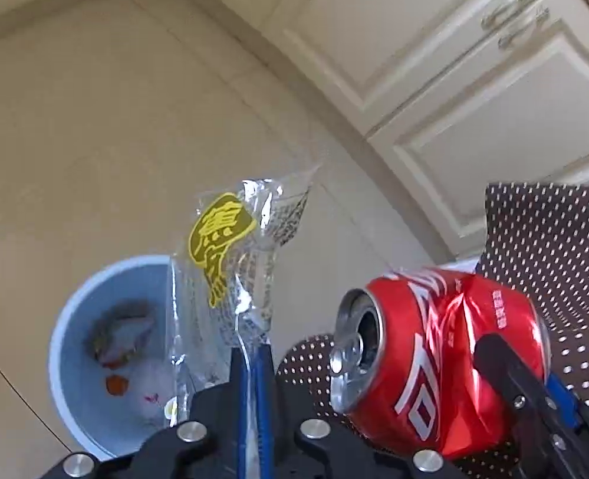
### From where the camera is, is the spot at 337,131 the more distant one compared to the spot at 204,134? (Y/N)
Y

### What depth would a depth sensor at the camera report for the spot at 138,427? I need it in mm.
466 mm

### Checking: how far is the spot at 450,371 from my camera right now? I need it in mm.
144 mm

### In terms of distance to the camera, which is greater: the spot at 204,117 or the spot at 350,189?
the spot at 350,189

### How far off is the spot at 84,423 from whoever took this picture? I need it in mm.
291 mm

